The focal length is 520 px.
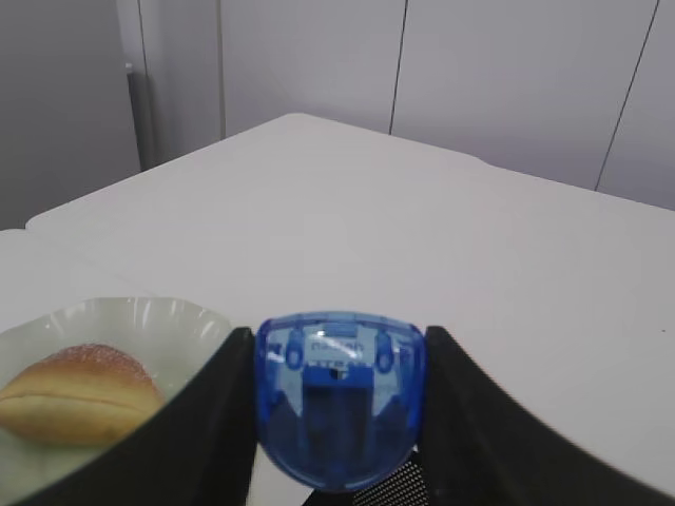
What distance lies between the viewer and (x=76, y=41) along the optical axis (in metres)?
1.163

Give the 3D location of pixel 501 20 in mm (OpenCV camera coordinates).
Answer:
(272, -359, 878)

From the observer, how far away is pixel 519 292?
23.30 inches

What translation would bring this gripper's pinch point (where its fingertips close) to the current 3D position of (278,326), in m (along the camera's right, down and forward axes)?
(-0.012, -0.006, -0.013)

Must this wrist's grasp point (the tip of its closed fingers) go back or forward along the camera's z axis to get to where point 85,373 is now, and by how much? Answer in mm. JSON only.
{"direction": "forward", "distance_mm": 249}

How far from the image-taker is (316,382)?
0.107m

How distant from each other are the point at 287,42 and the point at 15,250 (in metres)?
0.681

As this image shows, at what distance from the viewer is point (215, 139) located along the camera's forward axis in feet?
4.421

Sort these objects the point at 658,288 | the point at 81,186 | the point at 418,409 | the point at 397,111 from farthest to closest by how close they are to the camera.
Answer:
the point at 81,186 → the point at 397,111 → the point at 658,288 → the point at 418,409

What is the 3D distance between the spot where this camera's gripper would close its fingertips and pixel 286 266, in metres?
0.497

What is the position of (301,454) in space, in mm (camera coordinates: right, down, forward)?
(-8, 47, 111)

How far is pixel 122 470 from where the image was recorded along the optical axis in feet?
0.220

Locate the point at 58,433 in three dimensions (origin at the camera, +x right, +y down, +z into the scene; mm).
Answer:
(-194, 139, 361)

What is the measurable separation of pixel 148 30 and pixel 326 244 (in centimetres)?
99.5

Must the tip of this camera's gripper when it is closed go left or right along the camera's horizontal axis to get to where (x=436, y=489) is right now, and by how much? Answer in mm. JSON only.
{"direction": "right", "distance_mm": 19}

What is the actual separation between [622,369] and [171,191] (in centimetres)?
61.7

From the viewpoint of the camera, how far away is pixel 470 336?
1.716 ft

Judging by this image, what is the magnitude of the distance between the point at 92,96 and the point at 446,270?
39.99 inches

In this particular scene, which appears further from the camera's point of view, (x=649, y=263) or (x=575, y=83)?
(x=575, y=83)

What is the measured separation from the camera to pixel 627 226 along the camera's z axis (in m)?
0.748

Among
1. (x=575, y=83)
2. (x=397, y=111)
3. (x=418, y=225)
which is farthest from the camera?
(x=397, y=111)

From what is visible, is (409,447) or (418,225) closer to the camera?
(409,447)

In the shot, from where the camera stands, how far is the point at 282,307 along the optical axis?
1.794ft

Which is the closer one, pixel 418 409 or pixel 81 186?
pixel 418 409

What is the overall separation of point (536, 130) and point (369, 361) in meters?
0.927

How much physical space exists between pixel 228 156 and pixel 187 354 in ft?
1.691

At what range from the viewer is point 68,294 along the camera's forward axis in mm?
545
